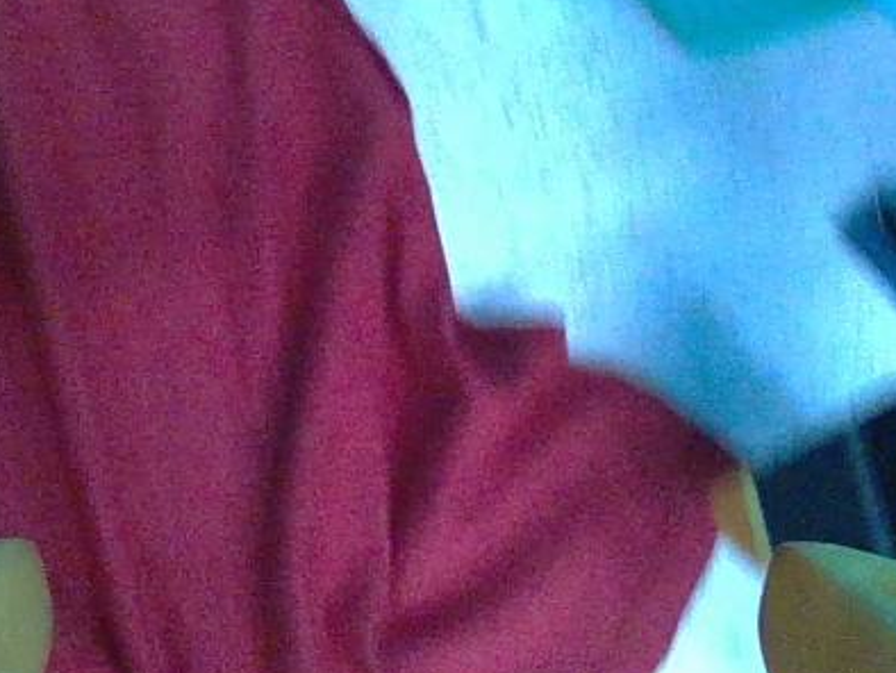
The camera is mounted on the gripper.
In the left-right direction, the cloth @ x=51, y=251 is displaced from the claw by 0.099m to the left.
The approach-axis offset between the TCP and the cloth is 0.155m.
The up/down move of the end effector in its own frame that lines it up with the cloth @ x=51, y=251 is 0.037m down.
